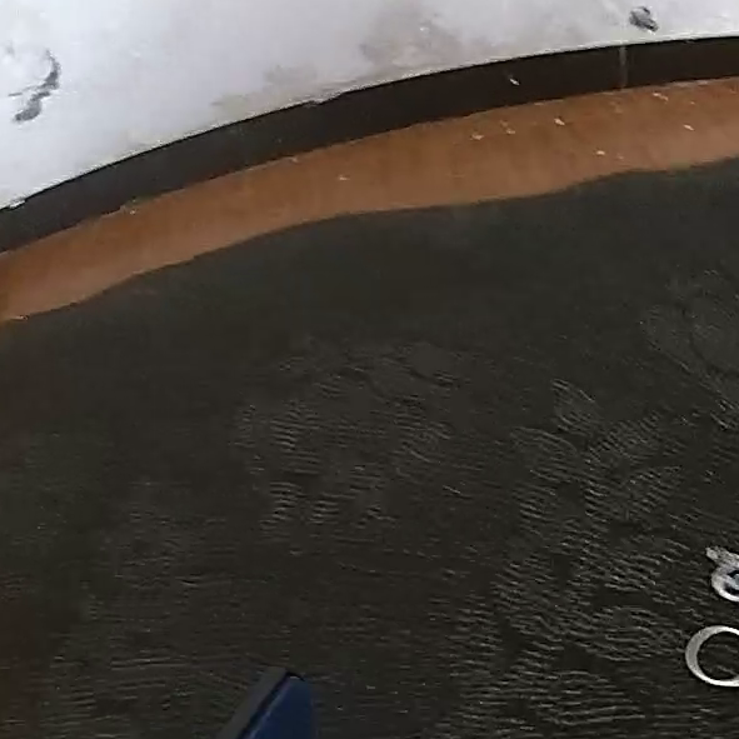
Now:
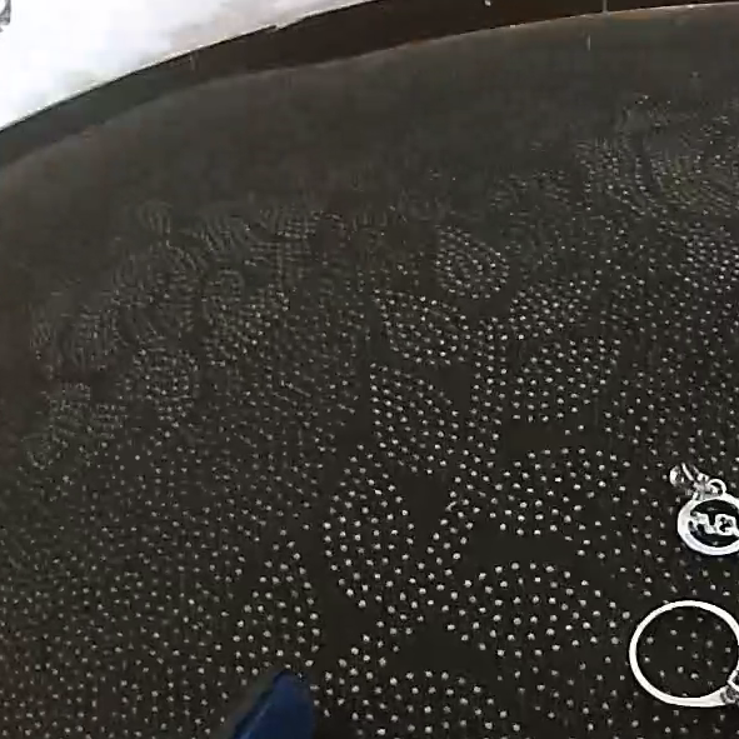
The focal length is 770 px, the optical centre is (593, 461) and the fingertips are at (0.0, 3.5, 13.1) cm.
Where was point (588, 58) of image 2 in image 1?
[642, 227]
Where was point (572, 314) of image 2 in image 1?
[641, 446]
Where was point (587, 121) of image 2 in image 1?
[642, 289]
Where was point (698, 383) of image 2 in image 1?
[726, 495]
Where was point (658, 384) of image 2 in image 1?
[700, 496]
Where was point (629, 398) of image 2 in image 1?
[684, 504]
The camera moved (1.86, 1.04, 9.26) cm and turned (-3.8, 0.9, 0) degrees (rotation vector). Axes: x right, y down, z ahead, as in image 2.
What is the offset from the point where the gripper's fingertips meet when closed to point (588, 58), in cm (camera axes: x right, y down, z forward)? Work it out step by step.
Match in image 1: (642, 227)
Lens distortion: too large to triangulate
Depth ≈ 24.9 cm
Right of the camera ≈ -0.2 cm
Down from the camera ≈ -14.5 cm
From the fingertips = (right, down, depth) − fingertips = (-0.2, -14.5, 24.9) − (0.0, 3.5, 13.1) = (-0.2, -18.0, 11.8) cm
Between the fingers? no
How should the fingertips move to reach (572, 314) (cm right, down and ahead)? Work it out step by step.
Match in image 1: (641, 446)
Lens distortion: small
With the camera's turn undone = (641, 446) rotated by (3.8, -0.9, 0) degrees = (629, 395)
Shift in y = 395 − 314 = 81 px
Pixels from centre = 395 − 461 = -66 px
Depth = (focal length × move down − pixels from centre × move ahead) ÷ shift = (770 × 1.04 − (-66) × 9.26) ÷ 81 = (800.8 − (-611.16)) ÷ 81 = 1411.96 ÷ 81 = 17.4 cm
Right of the camera = (x − centre x) × depth ÷ focal length = (572 − 593) × 17.4 ÷ 770 = -0.5 cm
Down from the camera = (y − centre y) × depth ÷ focal length = (314 − 461) × 17.4 ÷ 770 = -3.3 cm
From the fingertips = (right, down, depth) − fingertips = (-0.5, -3.3, 17.4) − (0.0, 3.5, 13.1) = (-0.5, -6.8, 4.3) cm
Between the fingers? no
